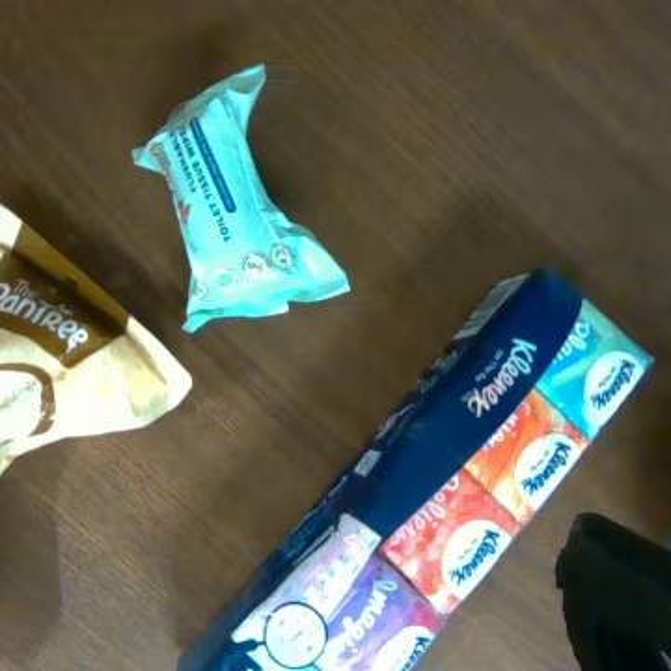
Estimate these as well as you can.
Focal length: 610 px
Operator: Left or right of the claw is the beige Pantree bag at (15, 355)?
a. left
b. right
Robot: a
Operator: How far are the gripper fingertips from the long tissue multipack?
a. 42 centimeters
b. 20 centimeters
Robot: b
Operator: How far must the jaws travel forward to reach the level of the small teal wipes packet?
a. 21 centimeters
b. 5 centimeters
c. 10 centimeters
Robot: a
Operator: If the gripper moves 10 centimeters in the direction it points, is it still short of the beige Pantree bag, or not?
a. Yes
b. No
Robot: a
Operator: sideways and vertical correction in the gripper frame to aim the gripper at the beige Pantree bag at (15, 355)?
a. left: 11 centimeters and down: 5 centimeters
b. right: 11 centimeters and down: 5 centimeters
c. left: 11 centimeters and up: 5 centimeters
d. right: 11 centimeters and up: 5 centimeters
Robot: a
